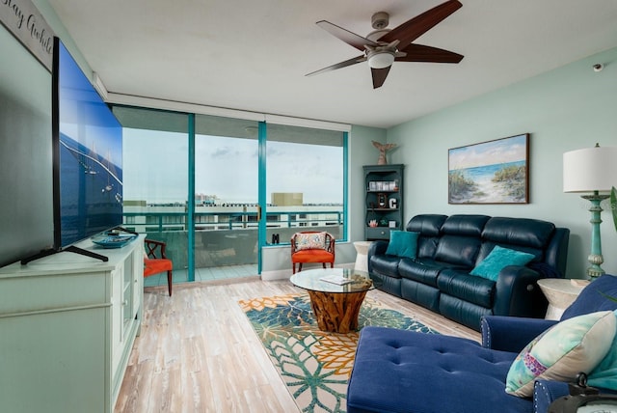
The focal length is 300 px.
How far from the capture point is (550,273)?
268 centimetres

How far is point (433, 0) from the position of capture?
2.06 metres

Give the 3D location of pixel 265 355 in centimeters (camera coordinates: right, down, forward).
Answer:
(-33, 116, 234)

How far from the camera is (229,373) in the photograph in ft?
6.84

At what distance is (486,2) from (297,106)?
8.69 ft

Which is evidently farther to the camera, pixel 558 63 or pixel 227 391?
pixel 558 63

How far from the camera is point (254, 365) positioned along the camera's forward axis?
2.20 m

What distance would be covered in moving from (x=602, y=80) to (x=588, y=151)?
1.02m

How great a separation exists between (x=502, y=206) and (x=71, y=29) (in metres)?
4.63

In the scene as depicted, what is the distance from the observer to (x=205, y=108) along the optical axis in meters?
4.27

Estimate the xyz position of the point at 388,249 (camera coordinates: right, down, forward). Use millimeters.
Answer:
(1099, 593, 4152)

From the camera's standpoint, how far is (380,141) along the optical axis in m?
5.62

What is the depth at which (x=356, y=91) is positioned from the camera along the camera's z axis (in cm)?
371

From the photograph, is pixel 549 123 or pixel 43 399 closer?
pixel 43 399

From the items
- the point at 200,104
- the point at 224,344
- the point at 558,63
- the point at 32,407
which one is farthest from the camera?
the point at 200,104

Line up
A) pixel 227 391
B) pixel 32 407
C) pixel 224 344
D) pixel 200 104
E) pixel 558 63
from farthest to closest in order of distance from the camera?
pixel 200 104, pixel 558 63, pixel 224 344, pixel 227 391, pixel 32 407

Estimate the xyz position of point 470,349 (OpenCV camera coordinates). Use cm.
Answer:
(83, 73, 154)

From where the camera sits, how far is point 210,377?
2.04m

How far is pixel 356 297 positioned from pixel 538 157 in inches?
99.7

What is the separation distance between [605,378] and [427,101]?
148 inches

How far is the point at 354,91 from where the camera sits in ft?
12.2

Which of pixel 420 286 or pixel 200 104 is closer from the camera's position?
pixel 420 286

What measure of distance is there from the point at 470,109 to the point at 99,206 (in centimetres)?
429
